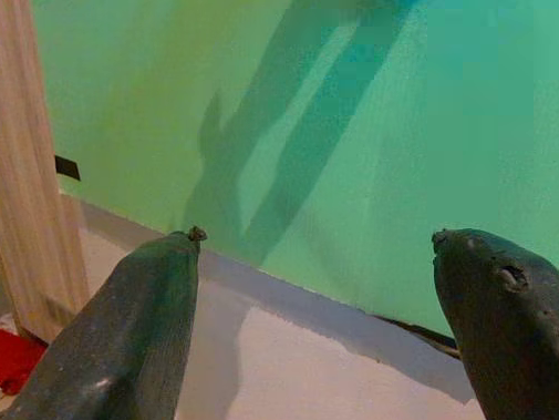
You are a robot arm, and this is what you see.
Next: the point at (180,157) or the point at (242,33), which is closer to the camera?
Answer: the point at (242,33)
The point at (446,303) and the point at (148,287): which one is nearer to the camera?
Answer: the point at (148,287)
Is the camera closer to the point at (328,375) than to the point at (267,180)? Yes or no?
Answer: no
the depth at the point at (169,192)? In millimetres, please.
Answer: roughly 358 millimetres
